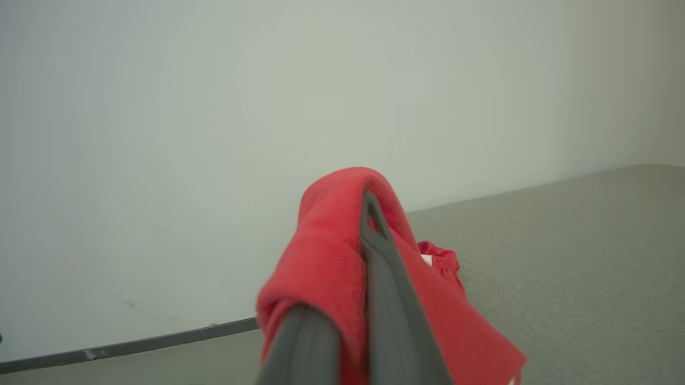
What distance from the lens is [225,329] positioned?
2.546 ft

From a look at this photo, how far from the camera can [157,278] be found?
0.69 m

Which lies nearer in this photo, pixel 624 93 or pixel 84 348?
pixel 624 93

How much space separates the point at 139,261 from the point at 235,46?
1.911 feet

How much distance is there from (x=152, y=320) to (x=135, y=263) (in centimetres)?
20.1

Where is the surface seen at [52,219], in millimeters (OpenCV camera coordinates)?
(-697, 68, 593)

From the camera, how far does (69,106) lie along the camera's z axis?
50.2 cm

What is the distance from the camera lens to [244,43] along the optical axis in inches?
19.89

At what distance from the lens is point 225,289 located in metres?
0.73

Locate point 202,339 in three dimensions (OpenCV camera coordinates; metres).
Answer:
(-0.421, 0.444, 0.770)

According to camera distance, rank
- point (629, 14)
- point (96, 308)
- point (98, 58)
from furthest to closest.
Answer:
point (96, 308), point (629, 14), point (98, 58)

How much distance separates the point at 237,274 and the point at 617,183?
3.332ft

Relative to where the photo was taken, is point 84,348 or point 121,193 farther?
point 84,348

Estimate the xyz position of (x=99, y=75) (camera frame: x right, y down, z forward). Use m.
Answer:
(-0.476, -0.225, 0.489)

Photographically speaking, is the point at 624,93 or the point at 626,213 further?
the point at 624,93

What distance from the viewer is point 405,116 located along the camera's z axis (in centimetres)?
60.0

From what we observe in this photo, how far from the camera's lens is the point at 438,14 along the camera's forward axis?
52.3cm

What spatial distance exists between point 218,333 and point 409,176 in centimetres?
71.6

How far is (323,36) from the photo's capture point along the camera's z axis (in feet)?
1.70

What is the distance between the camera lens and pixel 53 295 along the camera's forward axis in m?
0.67

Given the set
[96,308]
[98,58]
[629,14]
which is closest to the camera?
[98,58]

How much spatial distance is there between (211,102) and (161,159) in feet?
0.57

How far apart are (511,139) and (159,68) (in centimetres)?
79.2
